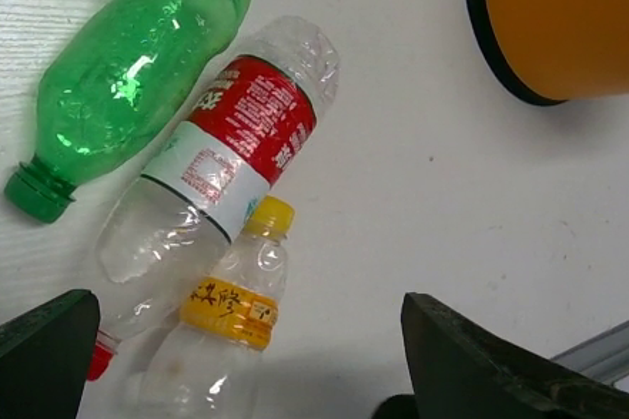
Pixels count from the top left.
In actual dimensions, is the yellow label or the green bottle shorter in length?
The yellow label.
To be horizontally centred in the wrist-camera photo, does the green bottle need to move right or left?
Right.
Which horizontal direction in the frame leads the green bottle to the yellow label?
Right.
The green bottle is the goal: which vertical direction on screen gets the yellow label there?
Up.
